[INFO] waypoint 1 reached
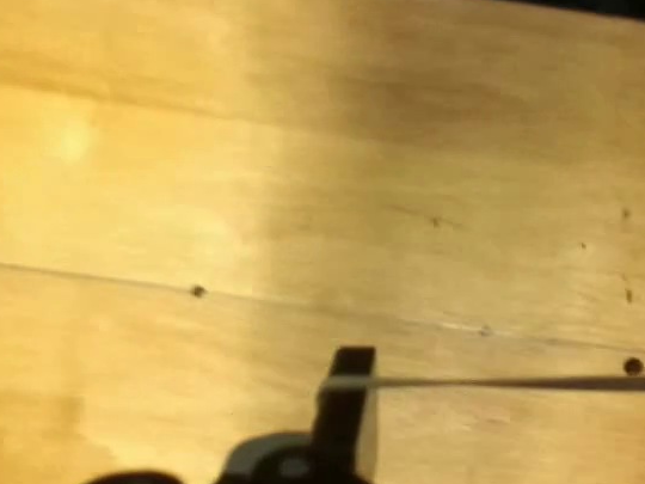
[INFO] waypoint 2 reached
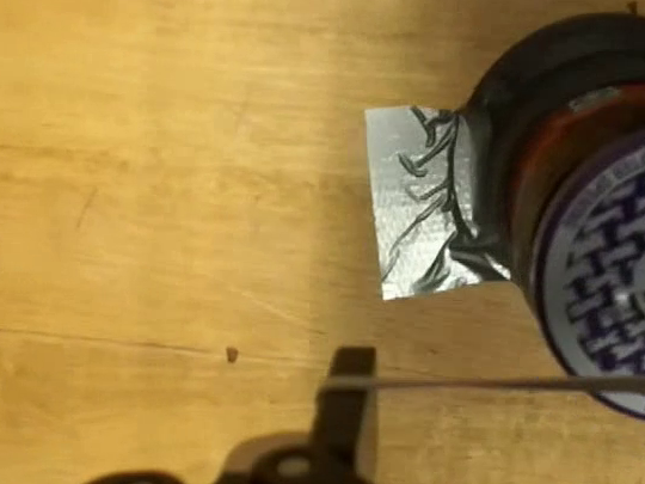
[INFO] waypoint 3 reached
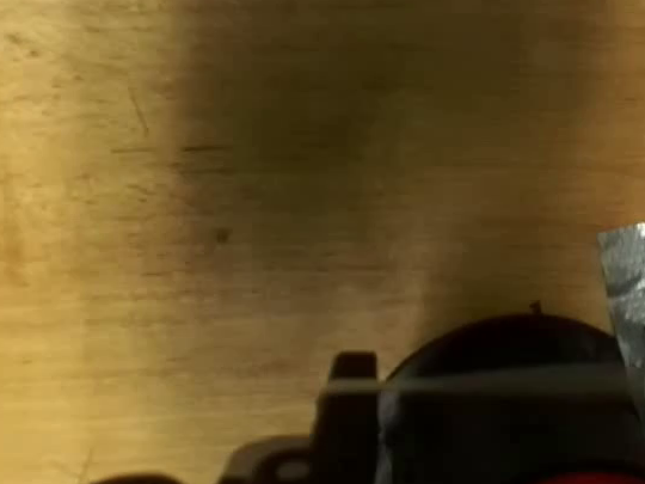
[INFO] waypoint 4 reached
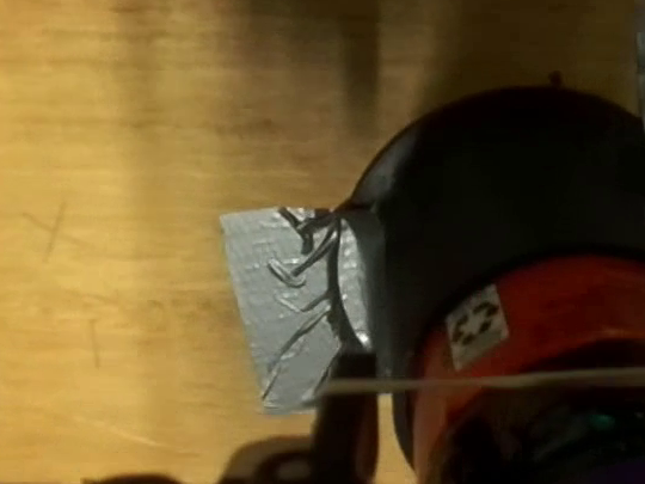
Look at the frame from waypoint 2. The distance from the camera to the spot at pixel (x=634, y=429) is 327 mm.
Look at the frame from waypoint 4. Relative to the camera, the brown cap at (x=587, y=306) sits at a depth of 164 mm.
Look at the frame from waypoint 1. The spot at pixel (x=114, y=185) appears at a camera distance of 399 mm.
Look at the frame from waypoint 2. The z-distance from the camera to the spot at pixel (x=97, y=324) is 350 mm.
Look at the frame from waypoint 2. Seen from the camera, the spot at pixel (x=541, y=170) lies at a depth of 207 mm.
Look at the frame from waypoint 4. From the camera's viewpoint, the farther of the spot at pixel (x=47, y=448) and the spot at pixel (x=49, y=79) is the spot at pixel (x=47, y=448).
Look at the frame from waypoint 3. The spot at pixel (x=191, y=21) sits 236 mm from the camera.
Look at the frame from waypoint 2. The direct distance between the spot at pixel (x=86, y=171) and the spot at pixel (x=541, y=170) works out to 188 mm.
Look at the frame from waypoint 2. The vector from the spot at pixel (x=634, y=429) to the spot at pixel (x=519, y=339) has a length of 59 mm.
